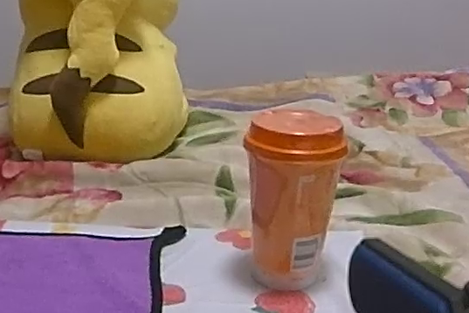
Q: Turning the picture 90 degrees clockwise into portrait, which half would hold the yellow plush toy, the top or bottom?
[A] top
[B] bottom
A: A
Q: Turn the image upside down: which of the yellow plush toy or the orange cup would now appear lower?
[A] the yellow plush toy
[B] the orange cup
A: A
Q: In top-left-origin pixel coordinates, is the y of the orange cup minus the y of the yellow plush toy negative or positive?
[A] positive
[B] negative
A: A
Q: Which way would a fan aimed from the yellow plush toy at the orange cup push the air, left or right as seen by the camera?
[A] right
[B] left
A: A
